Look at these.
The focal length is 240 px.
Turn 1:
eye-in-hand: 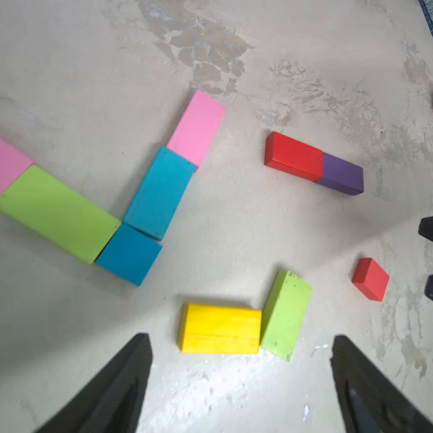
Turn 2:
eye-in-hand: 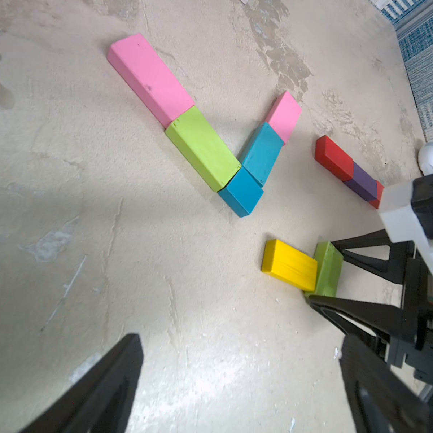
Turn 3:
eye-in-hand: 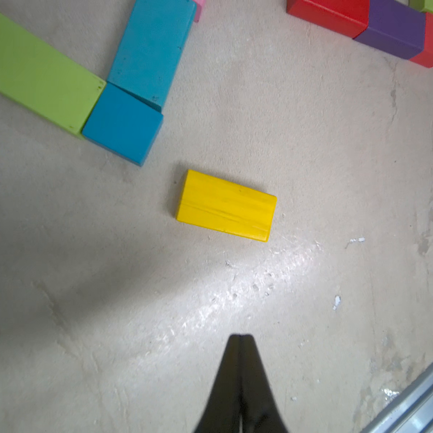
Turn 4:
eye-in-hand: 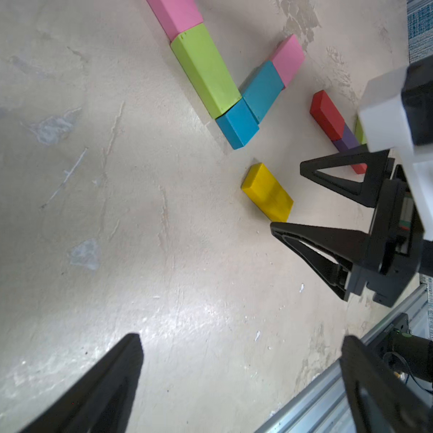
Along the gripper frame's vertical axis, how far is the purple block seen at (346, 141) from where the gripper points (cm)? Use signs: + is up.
+1.7
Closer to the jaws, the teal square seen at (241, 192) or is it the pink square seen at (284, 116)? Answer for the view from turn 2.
teal square
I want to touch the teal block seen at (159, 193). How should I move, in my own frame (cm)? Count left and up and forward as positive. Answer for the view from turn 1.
+6.1, +2.0, +9.7
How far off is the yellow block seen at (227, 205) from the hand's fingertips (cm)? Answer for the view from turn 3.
7.3
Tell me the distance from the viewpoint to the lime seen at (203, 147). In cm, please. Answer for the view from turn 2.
18.8
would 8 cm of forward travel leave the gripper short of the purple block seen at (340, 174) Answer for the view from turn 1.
yes
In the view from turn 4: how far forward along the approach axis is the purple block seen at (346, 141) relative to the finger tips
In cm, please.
28.0
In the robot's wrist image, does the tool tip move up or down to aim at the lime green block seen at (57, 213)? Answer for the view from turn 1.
up
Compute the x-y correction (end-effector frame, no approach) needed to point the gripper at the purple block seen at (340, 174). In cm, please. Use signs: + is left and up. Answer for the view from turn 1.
-10.3, +0.3
